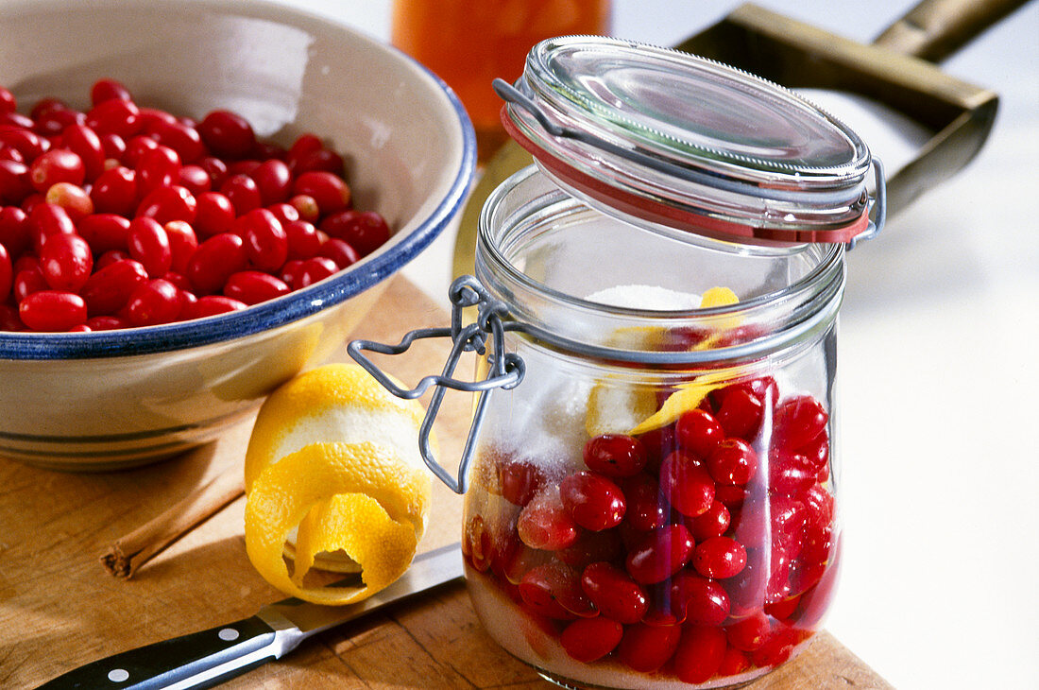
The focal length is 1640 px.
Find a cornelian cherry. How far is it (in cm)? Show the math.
Location: (686, 483)
Opposite edges: (669, 456), (703, 512)
Apparent size = √((703 - 669)² + (512 - 456)²) = 66 px
Real size ≈ 1.7 cm
Depth = focal length × real size / apparent size = 1640 × 1.7 / 66 = 42.2 cm
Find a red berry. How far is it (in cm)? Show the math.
Location: (554, 593)
Opposite edges: (522, 576), (595, 612)
Apparent size = √((595 - 522)² + (612 - 576)²) = 81 px
Real size ≈ 2.2 cm
Depth = focal length × real size / apparent size = 1640 × 2.2 / 81 = 44.5 cm
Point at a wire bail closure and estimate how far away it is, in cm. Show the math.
Location: (463, 342)
Opposite edges: (432, 471), (475, 278)
Apparent size = √((475 - 432)² + (471 - 278)²) = 198 px
Real size ≈ 5.2 cm
Depth = focal length × real size / apparent size = 1640 × 5.2 / 198 = 43.1 cm
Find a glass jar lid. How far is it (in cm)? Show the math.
Location: (689, 143)
Opposite edges: (496, 83), (866, 198)
Apparent size = √((866 - 496)² + (198 - 83)²) = 387 px
Real size ≈ 9.8 cm
Depth = focal length × real size / apparent size = 1640 × 9.8 / 387 = 41.5 cm
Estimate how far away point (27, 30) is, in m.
0.659
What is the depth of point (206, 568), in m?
0.517
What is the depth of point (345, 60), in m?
0.655
